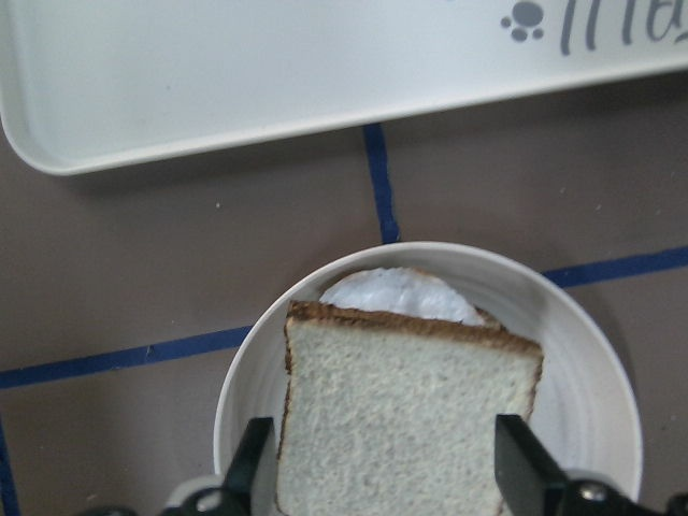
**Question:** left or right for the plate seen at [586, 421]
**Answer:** Right

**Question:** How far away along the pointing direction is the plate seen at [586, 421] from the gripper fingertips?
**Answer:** 7.5 centimetres

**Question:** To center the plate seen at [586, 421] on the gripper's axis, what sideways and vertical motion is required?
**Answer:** Right: 10.2 centimetres, then down: 2.9 centimetres

